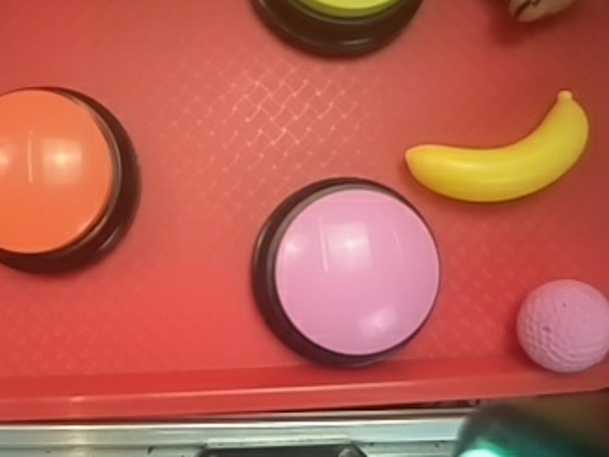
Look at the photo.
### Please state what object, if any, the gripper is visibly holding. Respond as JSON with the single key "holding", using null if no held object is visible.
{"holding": null}

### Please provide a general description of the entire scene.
Several colourful objects rest on a red, textured surface with a raised edge. They include round, dome-topped buttons on black bases in orange, pink and yellow-green, together with a yellow banana and a dimpled pink ball. A metallic strip and a blurry dark object with a teal glow appear along the bottom of the view.

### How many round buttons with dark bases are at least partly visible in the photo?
Three buttons

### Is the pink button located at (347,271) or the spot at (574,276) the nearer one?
the pink button located at (347,271)

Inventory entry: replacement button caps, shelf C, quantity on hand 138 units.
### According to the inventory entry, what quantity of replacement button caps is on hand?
138 units

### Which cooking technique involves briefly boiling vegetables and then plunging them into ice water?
Blanching

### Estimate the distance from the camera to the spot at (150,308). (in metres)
0.281 metres

